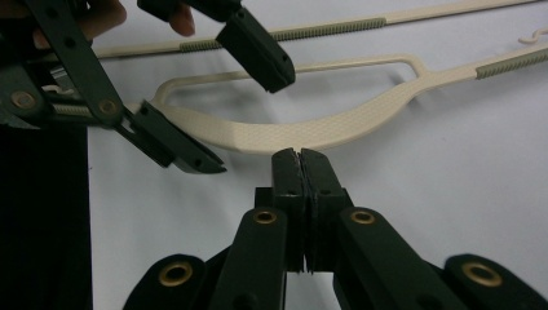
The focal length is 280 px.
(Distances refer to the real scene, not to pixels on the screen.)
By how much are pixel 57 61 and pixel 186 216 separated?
0.087 m

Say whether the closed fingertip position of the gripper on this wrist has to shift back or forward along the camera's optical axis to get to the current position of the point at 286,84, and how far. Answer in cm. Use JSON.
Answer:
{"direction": "forward", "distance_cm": 2.6}

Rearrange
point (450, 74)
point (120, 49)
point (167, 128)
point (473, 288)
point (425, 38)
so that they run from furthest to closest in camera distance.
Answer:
1. point (120, 49)
2. point (425, 38)
3. point (450, 74)
4. point (167, 128)
5. point (473, 288)

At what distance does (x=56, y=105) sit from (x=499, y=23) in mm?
256

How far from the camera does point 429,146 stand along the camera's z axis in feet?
0.495

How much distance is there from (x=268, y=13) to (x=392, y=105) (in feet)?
0.471

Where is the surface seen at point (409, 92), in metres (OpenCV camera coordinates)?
(0.065, -0.030, 0.134)

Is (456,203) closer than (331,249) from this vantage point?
No

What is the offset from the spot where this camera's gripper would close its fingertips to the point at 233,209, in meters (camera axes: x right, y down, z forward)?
(-0.030, 0.022, 0.033)

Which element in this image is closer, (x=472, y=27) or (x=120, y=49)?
(x=472, y=27)

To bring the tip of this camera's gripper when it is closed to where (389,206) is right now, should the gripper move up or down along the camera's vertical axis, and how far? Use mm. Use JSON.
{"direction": "down", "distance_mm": 19}

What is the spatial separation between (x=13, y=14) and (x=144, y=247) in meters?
0.108

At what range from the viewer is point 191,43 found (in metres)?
0.208

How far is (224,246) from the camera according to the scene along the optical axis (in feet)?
0.446

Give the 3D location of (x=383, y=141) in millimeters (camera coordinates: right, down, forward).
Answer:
(61, -7, 155)

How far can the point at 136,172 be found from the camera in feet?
0.534

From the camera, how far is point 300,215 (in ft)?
0.235

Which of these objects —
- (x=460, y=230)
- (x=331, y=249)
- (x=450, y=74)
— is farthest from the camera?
(x=450, y=74)

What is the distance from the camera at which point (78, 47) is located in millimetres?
93

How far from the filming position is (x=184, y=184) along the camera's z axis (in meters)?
0.156

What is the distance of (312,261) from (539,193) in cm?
13.0

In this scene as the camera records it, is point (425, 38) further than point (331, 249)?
Yes

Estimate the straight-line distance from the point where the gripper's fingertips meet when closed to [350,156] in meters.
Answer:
0.052

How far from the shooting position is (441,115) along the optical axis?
0.522ft

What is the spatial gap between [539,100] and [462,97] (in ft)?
0.130

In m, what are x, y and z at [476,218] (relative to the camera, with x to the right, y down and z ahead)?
(0.095, 0.030, 0.130)

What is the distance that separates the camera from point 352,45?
0.637ft
